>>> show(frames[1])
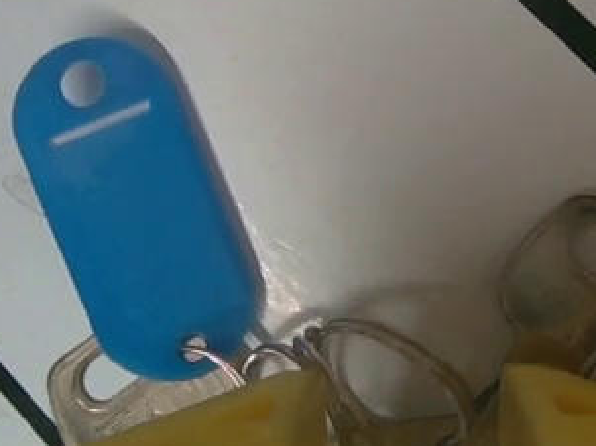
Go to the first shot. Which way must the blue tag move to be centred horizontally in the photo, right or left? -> right
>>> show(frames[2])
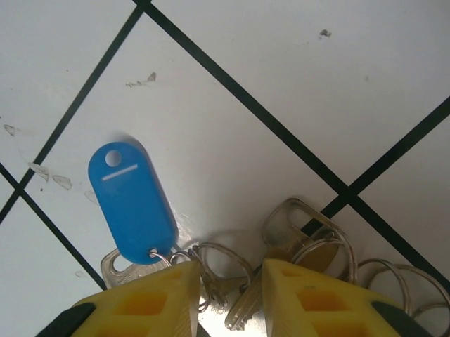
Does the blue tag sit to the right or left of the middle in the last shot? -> left
